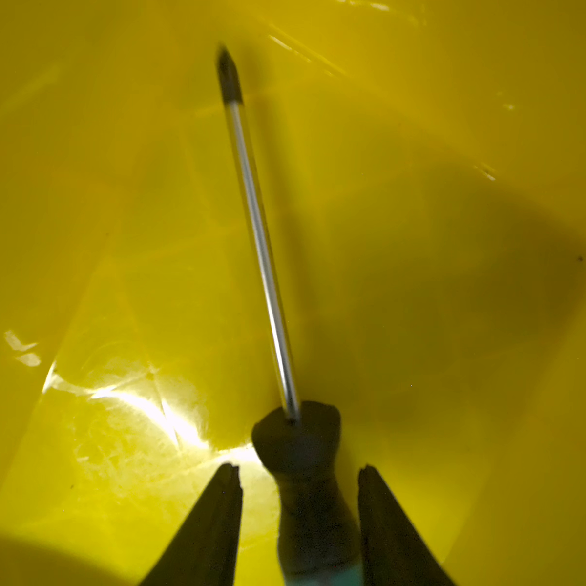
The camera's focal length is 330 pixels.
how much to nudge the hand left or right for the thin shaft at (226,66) 2.3 centimetres to the left
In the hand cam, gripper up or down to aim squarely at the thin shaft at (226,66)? Up
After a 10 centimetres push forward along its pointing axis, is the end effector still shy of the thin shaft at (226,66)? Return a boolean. False
